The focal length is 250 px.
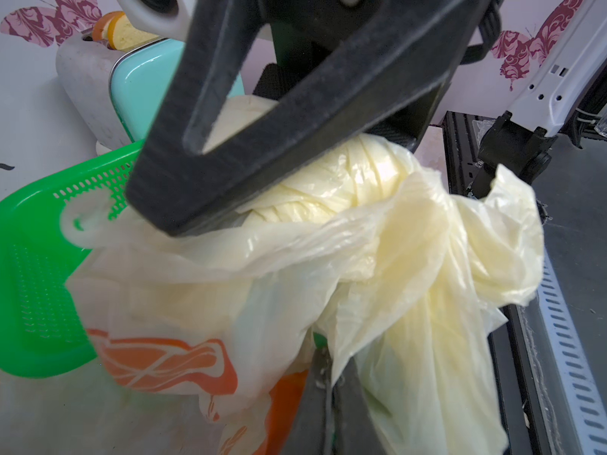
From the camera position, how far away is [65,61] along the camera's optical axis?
42.1 cm

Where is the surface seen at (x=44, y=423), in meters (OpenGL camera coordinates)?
(-0.255, -0.182, -0.288)

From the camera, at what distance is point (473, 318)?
0.243 ft

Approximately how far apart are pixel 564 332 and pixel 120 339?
0.459 metres

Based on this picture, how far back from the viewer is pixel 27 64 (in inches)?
18.50

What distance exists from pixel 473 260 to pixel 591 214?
22.73 inches

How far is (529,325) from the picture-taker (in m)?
0.309

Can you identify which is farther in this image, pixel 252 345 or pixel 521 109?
pixel 521 109

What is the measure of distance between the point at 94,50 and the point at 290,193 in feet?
1.665

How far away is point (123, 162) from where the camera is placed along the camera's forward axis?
0.400 meters

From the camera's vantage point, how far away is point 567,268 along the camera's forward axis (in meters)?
0.353

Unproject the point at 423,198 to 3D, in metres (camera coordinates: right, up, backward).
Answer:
(0.036, 0.008, -0.073)

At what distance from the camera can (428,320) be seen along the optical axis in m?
0.076

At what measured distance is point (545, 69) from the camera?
276mm

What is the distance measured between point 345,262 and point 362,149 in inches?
1.28

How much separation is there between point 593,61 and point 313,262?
403 mm

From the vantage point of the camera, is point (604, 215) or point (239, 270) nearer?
point (239, 270)

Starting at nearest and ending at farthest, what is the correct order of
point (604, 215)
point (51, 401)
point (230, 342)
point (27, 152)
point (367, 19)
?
point (367, 19) < point (230, 342) < point (51, 401) < point (604, 215) < point (27, 152)

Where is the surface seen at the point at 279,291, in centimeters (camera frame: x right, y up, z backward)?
(-0.7, -1.7, -7.6)

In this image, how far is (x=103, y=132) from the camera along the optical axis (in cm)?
47.5

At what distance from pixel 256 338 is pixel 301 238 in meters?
0.033

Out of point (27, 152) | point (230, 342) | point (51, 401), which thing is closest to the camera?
point (230, 342)

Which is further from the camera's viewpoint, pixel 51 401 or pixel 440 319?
pixel 51 401
